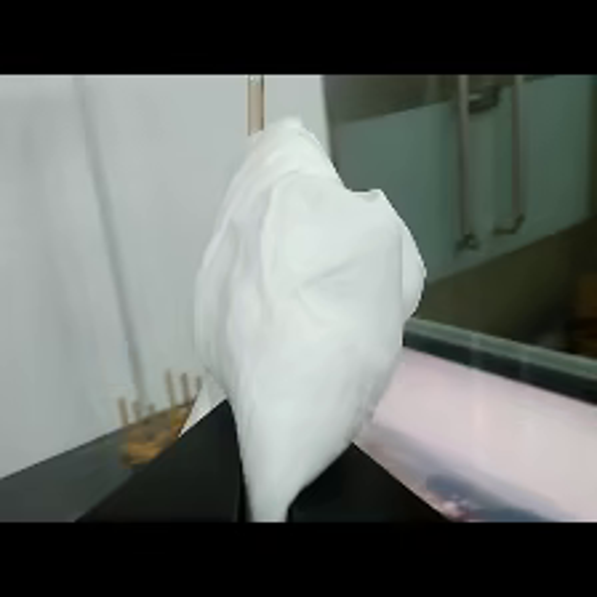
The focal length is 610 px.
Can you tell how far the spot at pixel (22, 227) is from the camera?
0.914 m
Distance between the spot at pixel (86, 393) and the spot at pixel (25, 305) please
0.187 m
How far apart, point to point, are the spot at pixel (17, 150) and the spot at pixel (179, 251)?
0.300 m
